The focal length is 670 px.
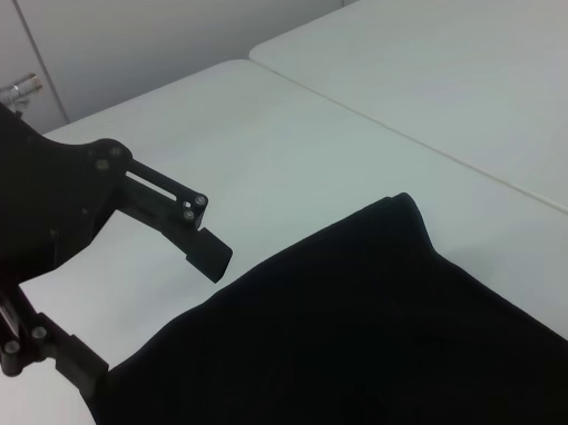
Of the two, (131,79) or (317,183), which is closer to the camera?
(317,183)

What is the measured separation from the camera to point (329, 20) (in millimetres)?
830

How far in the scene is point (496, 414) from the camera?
0.317 meters

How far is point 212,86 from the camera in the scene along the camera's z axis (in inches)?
29.09

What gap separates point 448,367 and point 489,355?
0.024 meters

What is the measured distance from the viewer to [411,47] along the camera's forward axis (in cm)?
71.5

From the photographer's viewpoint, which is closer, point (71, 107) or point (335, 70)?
point (335, 70)

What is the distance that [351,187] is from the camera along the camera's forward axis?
0.522 meters

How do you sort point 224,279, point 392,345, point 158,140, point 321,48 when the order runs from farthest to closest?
point 321,48 > point 158,140 > point 224,279 > point 392,345

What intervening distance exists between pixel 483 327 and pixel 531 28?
432 mm

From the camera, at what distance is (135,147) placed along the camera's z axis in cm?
65.6

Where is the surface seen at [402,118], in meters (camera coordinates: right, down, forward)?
(0.104, -0.083, 0.594)

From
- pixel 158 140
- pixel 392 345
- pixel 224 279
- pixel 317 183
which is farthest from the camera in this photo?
pixel 158 140

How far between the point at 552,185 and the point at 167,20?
0.530 m

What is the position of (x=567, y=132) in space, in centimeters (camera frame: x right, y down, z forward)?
(21.9, -6.1, 52.3)

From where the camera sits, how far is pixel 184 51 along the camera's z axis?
0.856m

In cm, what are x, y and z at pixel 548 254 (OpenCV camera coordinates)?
(16.4, 2.6, 41.6)

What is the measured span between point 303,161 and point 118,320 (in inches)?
8.22

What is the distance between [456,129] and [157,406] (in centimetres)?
33.6

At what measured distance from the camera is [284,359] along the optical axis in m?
0.364

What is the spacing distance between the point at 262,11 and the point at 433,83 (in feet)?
1.057

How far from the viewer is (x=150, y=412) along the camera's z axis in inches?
14.34

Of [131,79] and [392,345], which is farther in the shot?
[131,79]
